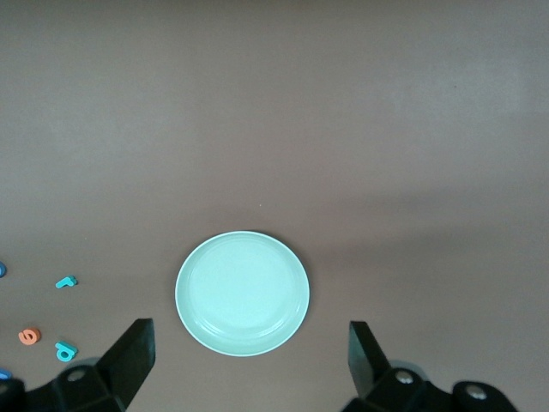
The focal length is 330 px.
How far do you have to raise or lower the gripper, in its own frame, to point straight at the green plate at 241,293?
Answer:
You'd move 11.3 centimetres down.
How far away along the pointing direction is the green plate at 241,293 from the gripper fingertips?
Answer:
Looks like 33.7 centimetres.
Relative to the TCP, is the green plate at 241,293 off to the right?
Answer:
no
